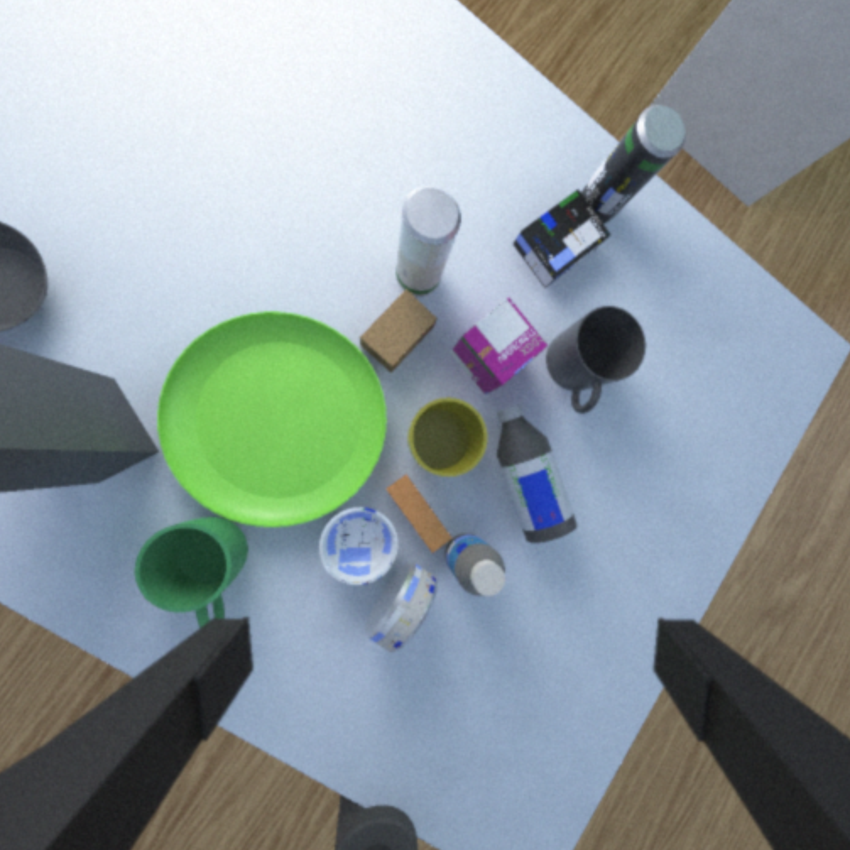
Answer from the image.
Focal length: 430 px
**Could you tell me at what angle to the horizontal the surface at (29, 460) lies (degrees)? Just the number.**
90

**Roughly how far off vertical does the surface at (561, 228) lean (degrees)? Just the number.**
90

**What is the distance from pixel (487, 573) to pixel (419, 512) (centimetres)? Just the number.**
10.9

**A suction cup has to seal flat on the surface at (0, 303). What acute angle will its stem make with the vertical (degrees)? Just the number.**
0

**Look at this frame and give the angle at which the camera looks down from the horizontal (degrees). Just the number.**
82

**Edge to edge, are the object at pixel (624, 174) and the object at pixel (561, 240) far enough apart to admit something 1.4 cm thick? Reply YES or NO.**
NO

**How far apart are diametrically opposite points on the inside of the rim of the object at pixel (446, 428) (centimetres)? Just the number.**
7.4

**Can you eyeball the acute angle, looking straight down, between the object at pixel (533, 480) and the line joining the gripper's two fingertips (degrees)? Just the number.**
70

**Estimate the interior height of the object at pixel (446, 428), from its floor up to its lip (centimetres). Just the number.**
6.1

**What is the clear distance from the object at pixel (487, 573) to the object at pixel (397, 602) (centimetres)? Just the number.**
1.9

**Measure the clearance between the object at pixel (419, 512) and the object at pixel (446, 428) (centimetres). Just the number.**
1.7

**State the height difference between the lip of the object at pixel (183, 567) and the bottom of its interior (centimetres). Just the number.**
6.6

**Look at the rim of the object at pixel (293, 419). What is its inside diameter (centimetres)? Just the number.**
22.2

